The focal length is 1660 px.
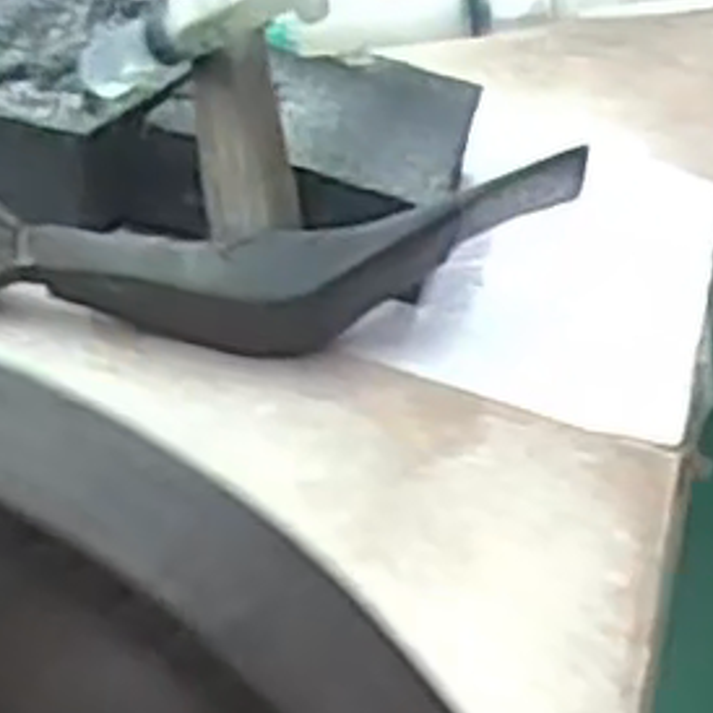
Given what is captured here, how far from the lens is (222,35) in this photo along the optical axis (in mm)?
434

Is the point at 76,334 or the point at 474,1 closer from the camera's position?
the point at 76,334

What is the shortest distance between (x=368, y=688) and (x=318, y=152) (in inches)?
11.09

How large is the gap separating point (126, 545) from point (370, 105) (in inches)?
12.63

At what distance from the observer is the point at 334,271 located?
0.414 metres

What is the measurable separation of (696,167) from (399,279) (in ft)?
0.604

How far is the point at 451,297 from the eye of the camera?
460 mm

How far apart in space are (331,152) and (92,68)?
2.92 inches

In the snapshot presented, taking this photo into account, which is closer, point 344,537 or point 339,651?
point 339,651

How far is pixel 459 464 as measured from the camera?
394 mm

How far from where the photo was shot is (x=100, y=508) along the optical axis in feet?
0.640

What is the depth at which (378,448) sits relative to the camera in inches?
15.62

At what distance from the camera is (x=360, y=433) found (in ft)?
1.316

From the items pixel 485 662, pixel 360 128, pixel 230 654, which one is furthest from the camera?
pixel 360 128

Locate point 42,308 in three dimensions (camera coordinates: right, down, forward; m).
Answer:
(-0.081, -0.012, 0.426)

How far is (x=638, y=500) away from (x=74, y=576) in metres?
0.223

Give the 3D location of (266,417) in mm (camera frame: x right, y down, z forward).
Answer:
(-22, 14, 399)

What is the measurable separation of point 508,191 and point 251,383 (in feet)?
0.287

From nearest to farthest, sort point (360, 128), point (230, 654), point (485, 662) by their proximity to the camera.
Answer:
point (230, 654)
point (485, 662)
point (360, 128)

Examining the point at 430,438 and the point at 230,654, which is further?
the point at 430,438

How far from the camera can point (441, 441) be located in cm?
40.2

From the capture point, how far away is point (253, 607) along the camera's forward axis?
0.633 ft

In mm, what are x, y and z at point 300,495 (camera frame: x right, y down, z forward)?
(-13, 31, 377)
